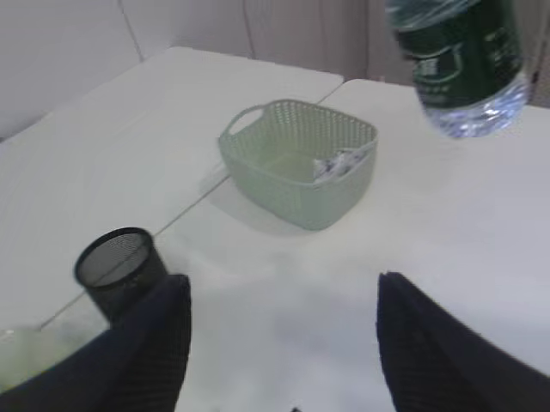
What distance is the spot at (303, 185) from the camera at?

About 0.489 m.

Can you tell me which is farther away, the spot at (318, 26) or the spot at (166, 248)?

The spot at (318, 26), it's more distant.

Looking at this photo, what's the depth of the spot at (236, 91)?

The depth is 0.912 m.

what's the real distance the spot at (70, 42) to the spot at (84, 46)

Straight line: 0.036 m.

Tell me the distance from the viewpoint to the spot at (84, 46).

It's roughly 1.016 m from the lens.

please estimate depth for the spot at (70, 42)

The depth is 0.987 m.

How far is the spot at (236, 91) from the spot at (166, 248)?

About 0.448 m apart.

